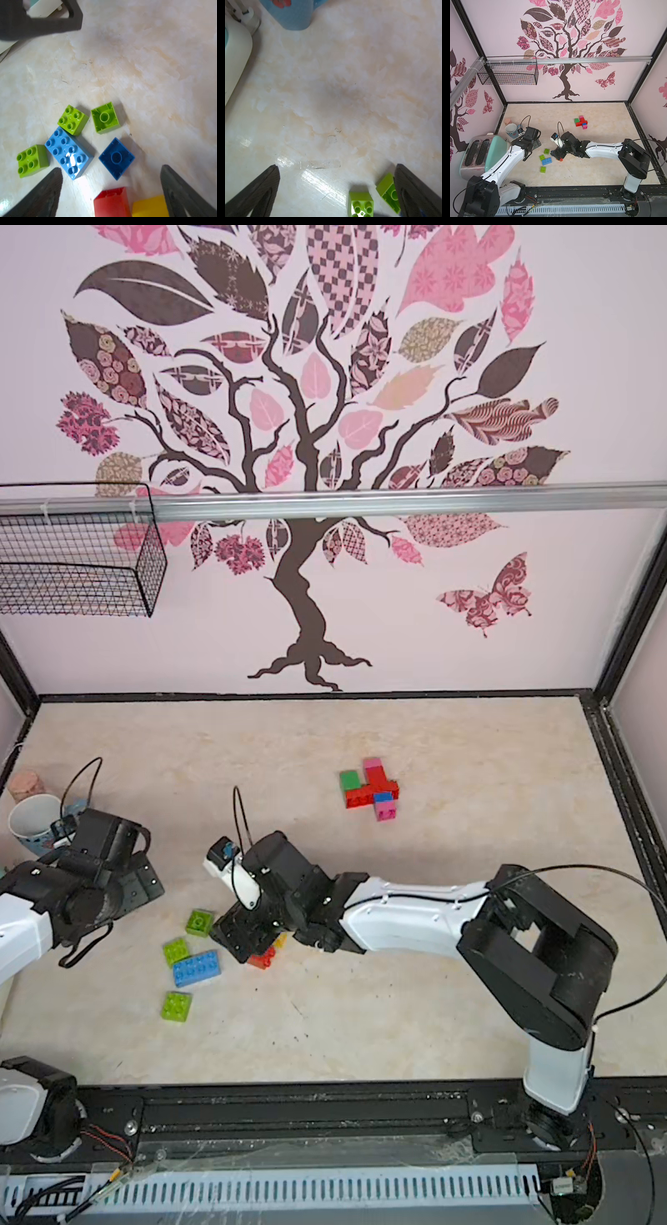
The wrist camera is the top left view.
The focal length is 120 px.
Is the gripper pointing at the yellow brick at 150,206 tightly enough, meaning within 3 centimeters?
No.
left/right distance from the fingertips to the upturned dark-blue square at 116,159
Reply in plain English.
0.6 centimeters right to line up with the upturned dark-blue square at 116,159.
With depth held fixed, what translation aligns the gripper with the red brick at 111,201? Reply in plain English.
0.1 centimeters left and 5.0 centimeters down should do it.
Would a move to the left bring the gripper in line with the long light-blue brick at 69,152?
Yes.
